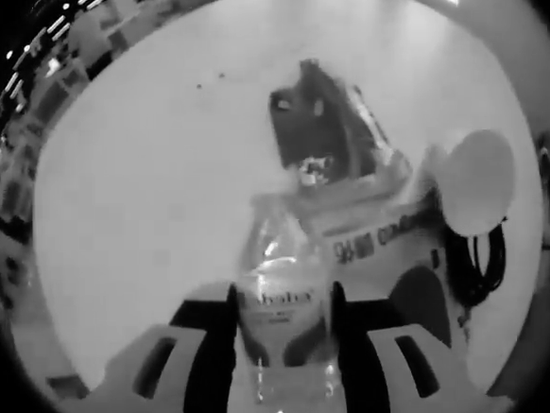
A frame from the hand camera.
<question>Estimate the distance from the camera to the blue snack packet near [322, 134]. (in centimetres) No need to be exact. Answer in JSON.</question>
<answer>{"estimate_cm": 15}</answer>
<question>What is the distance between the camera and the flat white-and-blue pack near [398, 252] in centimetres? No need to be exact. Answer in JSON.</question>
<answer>{"estimate_cm": 13}</answer>
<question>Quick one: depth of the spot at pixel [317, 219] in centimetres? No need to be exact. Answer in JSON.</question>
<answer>{"estimate_cm": 15}</answer>
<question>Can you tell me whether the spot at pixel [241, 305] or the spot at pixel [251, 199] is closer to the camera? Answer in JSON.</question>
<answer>{"estimate": "spot at pixel [241, 305]"}</answer>
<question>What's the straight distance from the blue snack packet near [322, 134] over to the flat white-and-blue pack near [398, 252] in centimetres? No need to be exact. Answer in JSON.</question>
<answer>{"estimate_cm": 11}</answer>
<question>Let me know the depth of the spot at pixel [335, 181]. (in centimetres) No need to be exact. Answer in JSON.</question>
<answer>{"estimate_cm": 13}</answer>
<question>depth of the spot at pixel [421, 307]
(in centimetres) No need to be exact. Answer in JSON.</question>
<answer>{"estimate_cm": 11}</answer>
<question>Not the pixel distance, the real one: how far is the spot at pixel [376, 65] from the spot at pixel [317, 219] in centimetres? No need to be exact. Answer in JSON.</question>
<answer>{"estimate_cm": 26}</answer>
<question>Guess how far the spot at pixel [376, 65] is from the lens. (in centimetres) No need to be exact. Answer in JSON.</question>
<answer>{"estimate_cm": 22}</answer>
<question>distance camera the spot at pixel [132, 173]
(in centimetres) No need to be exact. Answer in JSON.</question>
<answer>{"estimate_cm": 19}</answer>
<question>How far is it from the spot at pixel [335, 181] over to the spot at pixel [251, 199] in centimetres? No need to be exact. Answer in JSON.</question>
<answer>{"estimate_cm": 7}</answer>
